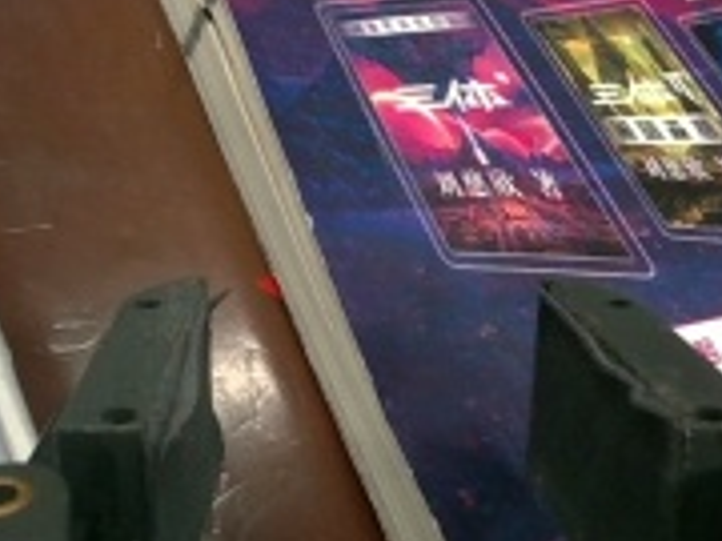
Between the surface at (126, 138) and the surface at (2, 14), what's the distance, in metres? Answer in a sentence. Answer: A straight line from the surface at (126, 138) to the surface at (2, 14) would be 0.03 metres long.
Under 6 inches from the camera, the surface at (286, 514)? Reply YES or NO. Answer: YES.
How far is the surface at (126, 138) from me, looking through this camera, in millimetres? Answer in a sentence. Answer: The z-distance from the camera to the surface at (126, 138) is 134 millimetres.
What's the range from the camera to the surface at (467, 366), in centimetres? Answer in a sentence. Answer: From the lens, the surface at (467, 366) is about 12 centimetres away.
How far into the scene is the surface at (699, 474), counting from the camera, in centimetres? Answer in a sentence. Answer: Looking through the camera, the surface at (699, 474) is about 7 centimetres away.
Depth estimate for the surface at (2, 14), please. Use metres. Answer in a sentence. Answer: The depth of the surface at (2, 14) is 0.14 metres.
